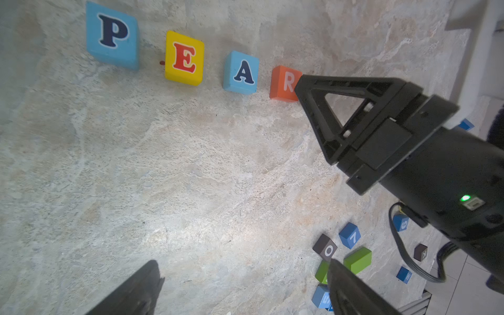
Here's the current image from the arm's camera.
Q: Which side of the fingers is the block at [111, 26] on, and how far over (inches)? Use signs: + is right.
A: -3.5
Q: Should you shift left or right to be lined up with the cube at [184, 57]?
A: left
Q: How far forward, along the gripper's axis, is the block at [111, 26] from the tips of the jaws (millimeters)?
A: 82
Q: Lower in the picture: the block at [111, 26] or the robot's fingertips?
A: the robot's fingertips
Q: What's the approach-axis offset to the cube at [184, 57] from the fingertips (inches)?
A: 3.8
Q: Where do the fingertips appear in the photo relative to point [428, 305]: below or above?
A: above
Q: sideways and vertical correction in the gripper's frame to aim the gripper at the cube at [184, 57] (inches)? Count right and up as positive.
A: [-1.9, 3.8]
